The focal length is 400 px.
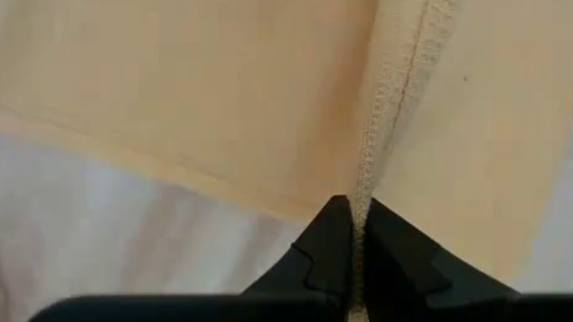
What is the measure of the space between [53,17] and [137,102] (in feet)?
0.203

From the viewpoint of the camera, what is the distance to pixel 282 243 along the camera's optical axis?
24.9cm

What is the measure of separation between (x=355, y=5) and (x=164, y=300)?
0.219m

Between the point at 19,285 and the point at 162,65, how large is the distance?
0.150m

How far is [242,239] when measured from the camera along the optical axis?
247 millimetres

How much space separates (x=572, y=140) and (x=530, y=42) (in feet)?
0.249

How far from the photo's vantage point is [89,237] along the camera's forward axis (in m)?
0.239

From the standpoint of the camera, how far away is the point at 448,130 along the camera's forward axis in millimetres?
242

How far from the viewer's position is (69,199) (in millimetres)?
235

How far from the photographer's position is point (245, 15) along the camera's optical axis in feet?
0.735

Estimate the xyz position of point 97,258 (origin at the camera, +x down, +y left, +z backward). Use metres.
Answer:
(0.057, 0.109, -0.241)

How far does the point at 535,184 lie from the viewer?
0.259 meters

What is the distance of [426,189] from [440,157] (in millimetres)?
22

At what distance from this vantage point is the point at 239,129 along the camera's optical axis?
0.233m

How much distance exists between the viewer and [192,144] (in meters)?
0.233

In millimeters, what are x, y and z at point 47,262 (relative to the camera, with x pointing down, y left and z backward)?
(58, 136, -239)

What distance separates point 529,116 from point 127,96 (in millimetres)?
250

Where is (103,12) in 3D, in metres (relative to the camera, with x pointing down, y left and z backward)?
(-0.080, 0.098, -0.220)
